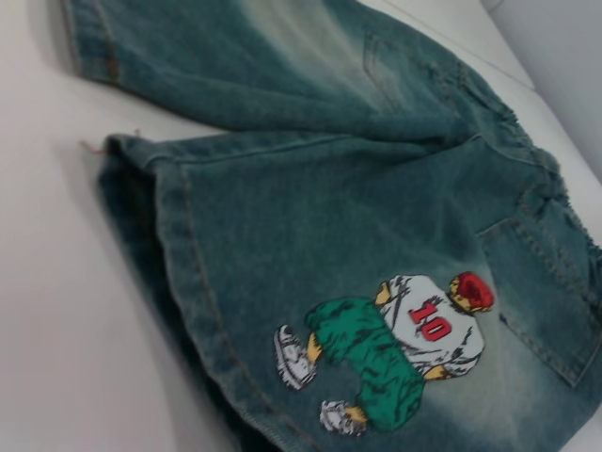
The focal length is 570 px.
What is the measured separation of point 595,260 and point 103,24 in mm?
483

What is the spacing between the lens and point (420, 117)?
37.6 centimetres

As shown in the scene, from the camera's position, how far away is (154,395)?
0.599 feet

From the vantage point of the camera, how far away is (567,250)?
52.0 centimetres

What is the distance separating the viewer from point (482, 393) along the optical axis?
11.62 inches

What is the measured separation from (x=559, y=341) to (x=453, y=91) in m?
0.260

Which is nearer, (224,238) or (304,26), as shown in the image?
(224,238)

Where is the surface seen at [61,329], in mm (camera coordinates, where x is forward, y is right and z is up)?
(173, -70, -30)

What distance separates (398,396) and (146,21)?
21.6 cm

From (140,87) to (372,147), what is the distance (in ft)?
0.470

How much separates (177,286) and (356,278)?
108 mm

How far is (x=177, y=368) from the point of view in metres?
0.193

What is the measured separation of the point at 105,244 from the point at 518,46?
3.179ft

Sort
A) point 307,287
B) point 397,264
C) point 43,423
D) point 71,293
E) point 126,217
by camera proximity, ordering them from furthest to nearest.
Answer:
point 397,264 > point 307,287 > point 126,217 > point 71,293 > point 43,423

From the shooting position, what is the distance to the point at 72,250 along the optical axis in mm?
190

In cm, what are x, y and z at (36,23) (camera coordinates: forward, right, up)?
(23.7, -10.6, 8.5)

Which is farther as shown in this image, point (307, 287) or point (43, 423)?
point (307, 287)

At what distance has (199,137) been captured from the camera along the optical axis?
27.0cm

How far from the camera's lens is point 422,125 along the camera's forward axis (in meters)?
0.373

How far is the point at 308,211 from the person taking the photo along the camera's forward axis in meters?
0.286

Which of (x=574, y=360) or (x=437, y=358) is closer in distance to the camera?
(x=437, y=358)

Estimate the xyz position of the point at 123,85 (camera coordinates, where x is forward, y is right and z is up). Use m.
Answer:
(0.245, -0.073, 0.061)

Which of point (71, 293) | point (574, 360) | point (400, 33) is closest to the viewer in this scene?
point (71, 293)
